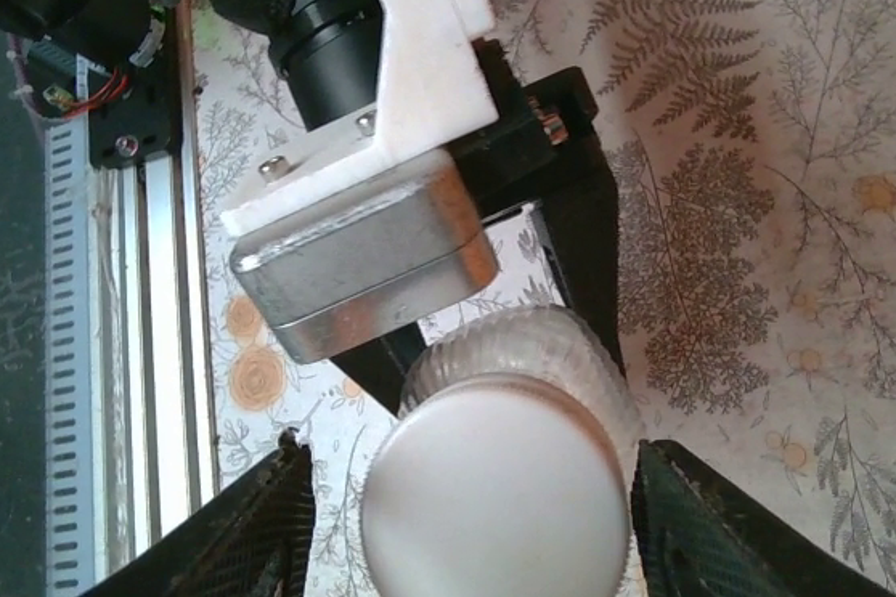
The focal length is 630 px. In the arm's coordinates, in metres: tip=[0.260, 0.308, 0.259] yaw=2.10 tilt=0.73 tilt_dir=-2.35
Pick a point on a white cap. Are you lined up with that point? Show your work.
White cap: at (492, 509)
Going straight down, the gripper lands at: (474, 475)
Gap right in the picture ≈ 0.005 m
Gap up in the picture ≈ -0.004 m
Picture right, in the arm's axes = (cos(yaw), sin(yaw)) = (cos(2.10), sin(2.10)) = (-0.505, 0.863)
Picture up, in the arm's axes = (-sin(yaw), cos(yaw)) = (-0.863, -0.505)
Move = gap right · picture right + gap up · picture up = 0.005 · (-0.505, 0.863) + (-0.004) · (-0.863, -0.505) = (0.001, 0.006) m
New position = tip + move = (0.260, 0.308) + (0.001, 0.006) = (0.261, 0.314) m
Length of the move = √(0.001² + 0.006²) = 0.006 m
Lined up (within 0.02 m)? 0.006 < 0.02, so yes
